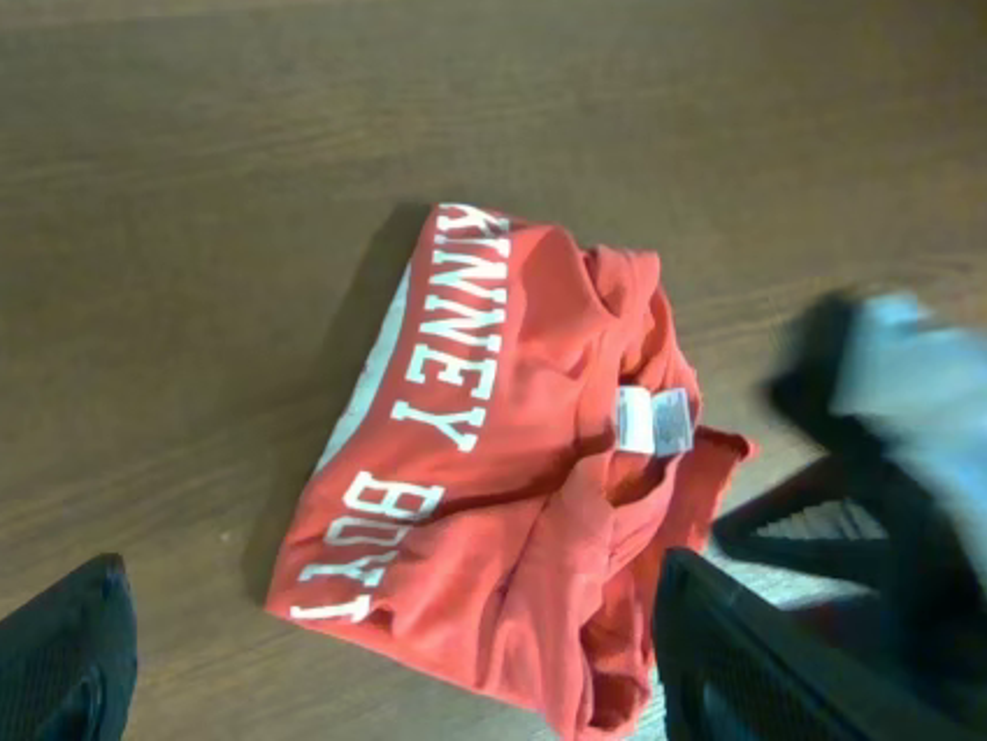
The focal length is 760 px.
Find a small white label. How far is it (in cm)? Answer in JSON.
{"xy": [632, 405], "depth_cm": 39.2}
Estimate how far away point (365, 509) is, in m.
0.356
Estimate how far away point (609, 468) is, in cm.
37.9
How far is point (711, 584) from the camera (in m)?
0.081
